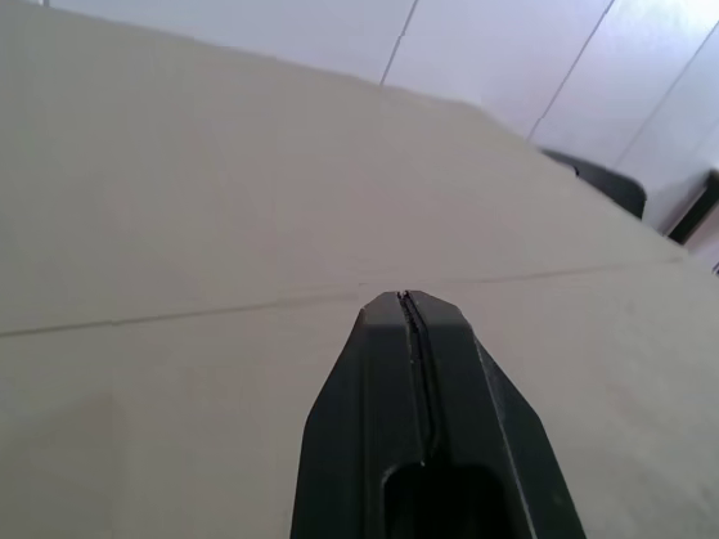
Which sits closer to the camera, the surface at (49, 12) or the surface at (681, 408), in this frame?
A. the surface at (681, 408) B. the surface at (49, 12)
A. the surface at (681, 408)
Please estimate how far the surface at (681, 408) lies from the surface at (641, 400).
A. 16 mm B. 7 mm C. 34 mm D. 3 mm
C. 34 mm
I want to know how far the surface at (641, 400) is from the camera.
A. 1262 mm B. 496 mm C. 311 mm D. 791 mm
C. 311 mm
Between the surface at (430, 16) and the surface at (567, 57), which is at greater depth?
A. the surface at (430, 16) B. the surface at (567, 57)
B. the surface at (567, 57)
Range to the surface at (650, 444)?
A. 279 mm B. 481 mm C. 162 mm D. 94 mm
A. 279 mm
